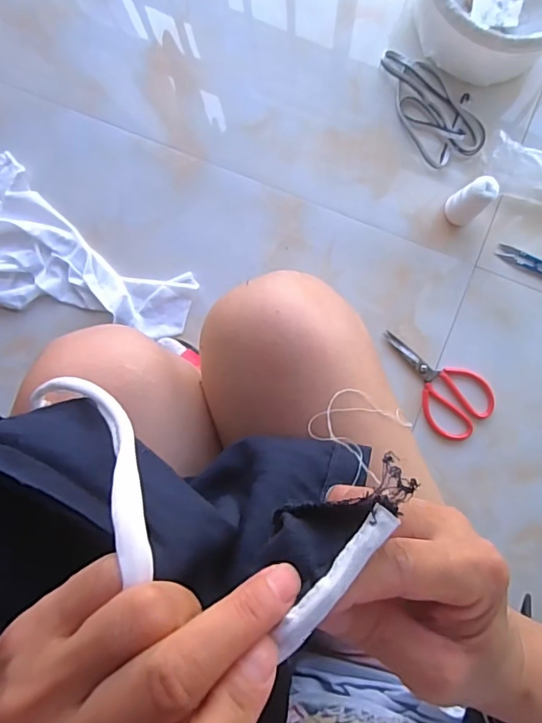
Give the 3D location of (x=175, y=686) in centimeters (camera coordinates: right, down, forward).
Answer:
(-2.4, 8.5, 14.0)

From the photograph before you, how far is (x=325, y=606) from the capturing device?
0.549 feet

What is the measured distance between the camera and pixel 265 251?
724mm

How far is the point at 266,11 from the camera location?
44.73 inches

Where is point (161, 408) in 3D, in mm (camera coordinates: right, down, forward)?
(-68, 29, 329)

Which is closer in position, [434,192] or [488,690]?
[488,690]

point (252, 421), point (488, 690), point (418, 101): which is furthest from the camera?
point (418, 101)

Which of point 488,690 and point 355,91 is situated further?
point 355,91

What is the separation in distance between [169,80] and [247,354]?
0.560m

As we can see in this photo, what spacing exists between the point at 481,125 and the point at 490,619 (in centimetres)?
69.0

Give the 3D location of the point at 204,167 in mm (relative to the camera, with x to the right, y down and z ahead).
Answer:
(-93, -276, 723)

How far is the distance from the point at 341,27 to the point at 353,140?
555 millimetres

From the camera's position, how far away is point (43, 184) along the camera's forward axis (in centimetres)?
73.9

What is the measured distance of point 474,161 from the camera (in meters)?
0.691

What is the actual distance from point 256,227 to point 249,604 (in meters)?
0.624

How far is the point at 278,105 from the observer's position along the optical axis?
709 mm

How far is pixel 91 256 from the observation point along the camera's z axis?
74.1cm

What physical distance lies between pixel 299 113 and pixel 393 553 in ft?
2.216

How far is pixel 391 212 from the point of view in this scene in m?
0.713

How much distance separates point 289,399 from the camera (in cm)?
30.9

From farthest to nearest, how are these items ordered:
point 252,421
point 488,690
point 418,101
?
1. point 418,101
2. point 252,421
3. point 488,690

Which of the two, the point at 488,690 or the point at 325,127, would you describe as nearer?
the point at 488,690

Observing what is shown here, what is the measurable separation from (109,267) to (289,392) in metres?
0.517
